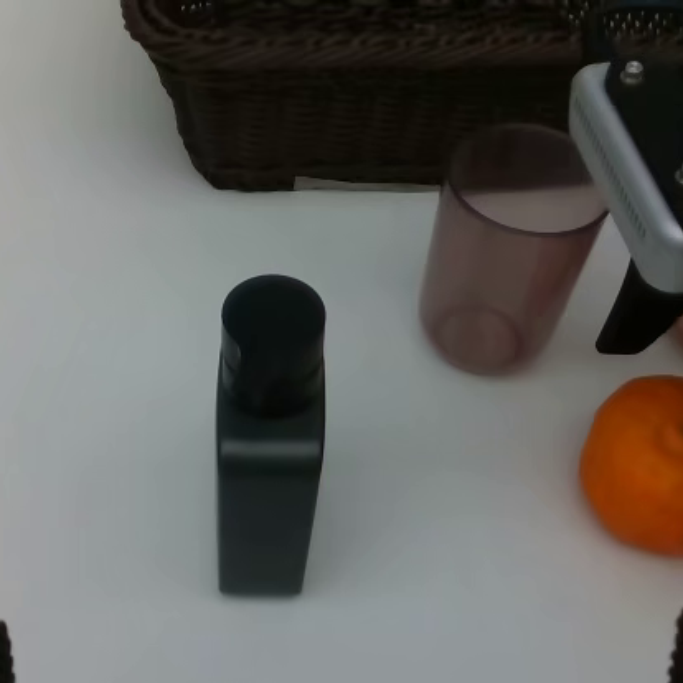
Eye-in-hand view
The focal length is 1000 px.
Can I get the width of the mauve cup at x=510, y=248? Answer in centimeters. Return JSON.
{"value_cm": 6.2}
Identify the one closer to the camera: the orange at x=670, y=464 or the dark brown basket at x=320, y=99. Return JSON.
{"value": "orange"}
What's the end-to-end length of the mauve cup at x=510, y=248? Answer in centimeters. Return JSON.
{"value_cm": 11.5}
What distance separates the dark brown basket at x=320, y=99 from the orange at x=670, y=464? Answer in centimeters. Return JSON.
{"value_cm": 23.0}
